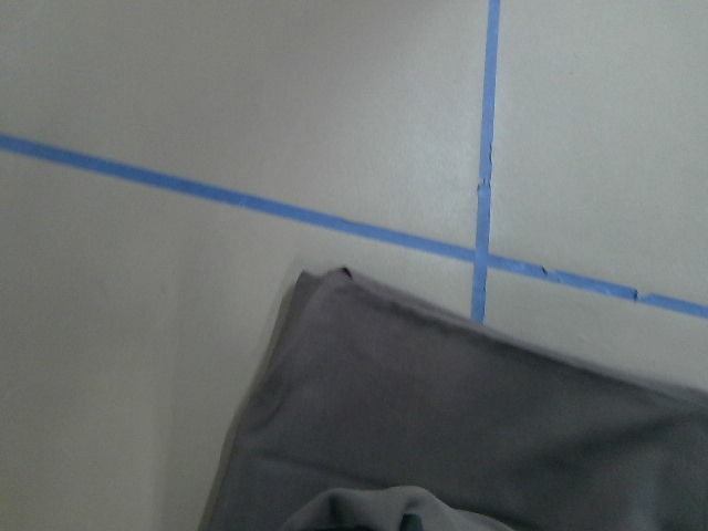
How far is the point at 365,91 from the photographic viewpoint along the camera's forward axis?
38.1cm

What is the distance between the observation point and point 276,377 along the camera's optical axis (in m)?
0.301

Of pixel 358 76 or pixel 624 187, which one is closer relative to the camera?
pixel 358 76

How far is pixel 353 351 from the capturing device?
31.4 centimetres

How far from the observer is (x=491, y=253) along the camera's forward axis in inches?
14.30

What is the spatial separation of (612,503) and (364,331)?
7.58 inches

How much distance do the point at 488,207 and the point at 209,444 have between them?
0.245 meters

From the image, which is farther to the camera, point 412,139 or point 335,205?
point 412,139

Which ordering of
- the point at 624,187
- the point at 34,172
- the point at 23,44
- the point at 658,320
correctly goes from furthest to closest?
the point at 624,187 → the point at 658,320 → the point at 23,44 → the point at 34,172

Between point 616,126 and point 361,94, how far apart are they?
0.221 m

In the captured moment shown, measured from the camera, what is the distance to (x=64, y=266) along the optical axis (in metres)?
0.296

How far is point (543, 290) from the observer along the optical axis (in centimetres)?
36.4

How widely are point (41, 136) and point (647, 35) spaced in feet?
1.672

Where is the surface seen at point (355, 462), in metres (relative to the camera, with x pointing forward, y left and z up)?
(0.297, -0.001, -0.112)

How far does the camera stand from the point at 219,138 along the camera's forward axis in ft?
1.124

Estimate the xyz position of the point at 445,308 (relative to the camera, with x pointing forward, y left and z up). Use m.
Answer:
(0.342, -0.060, -0.026)

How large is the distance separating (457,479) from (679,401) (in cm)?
17.8

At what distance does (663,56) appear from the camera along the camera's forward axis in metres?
0.471

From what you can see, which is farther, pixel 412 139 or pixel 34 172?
pixel 412 139

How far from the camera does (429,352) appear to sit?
0.328 m

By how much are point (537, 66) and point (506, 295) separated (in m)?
0.208

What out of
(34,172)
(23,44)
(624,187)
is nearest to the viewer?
(34,172)

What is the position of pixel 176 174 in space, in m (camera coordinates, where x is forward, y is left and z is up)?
(0.328, 0.113, 0.060)
